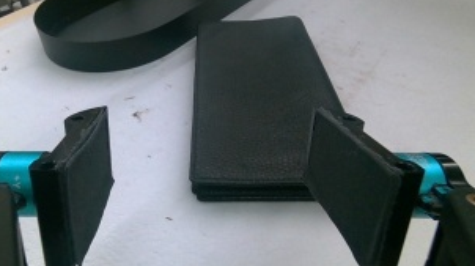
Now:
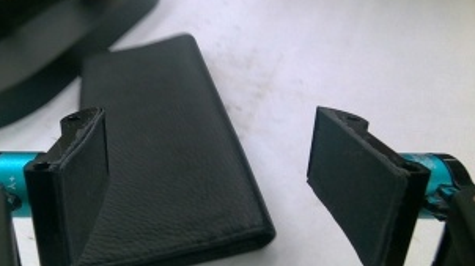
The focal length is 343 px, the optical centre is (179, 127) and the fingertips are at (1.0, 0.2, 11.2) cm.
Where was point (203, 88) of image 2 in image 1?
[310, 67]
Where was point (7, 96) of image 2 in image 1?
[123, 46]
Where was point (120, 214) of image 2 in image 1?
[234, 148]
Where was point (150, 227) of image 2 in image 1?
[261, 161]
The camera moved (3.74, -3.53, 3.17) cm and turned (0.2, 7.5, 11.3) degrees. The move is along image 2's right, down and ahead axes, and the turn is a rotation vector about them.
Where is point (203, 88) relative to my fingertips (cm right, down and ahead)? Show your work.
Match in image 1: (310, 67)
Lens distortion: small
Without the rotation = (310, 67) rotated by (-0.2, -7.5, -11.3) degrees = (248, 51)
Parallax in x = 248 - 203 = 45 px
Pixels from centre = 248 - 179 = 69 px
Depth = (focal length · move right - pixels from centre · move ahead) / parallax = (343 · 3.74 - 69 · 3.17) / 45 = (1282.82 - 218.73) / 45 = 1064.09 / 45 = 23.6 cm
Right of the camera = (x - centre x) · depth / focal length = (203 - 179) · 23.6 / 343 = 1.7 cm
Down from the camera = (y - centre y) · depth / focal length = (88 - 127) · 23.6 / 343 = -2.7 cm
From the fingertips = (right, down, depth) - fingertips = (1.7, -2.7, 23.6) - (1.0, 0.2, 11.2) = (0.7, -2.9, 12.4) cm
Would the fingertips close on that exact spot? no
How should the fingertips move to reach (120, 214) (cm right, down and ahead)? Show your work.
Match in image 1: (234, 148)
Lens distortion: small
Without the rotation = (234, 148) rotated by (-0.2, -7.5, -11.3) degrees = (192, 142)
Parallax in x = 192 - 120 = 72 px
Pixels from centre = 192 - 179 = 13 px
Depth = (focal length · move right - pixels from centre · move ahead) / parallax = (343 · 3.74 - 13 · 3.17) / 72 = (1282.82 - 41.21) / 72 = 1241.61 / 72 = 17.2 cm
Right of the camera = (x - centre x) · depth / focal length = (120 - 179) · 17.2 / 343 = -3.0 cm
Down from the camera = (y - centre y) · depth / focal length = (214 - 127) · 17.2 / 343 = 4.4 cm
From the fingertips = (right, down, depth) - fingertips = (-3.0, 4.4, 17.2) - (1.0, 0.2, 11.2) = (-4.0, 4.2, 6.0) cm
Would the fingertips close on that exact spot? no
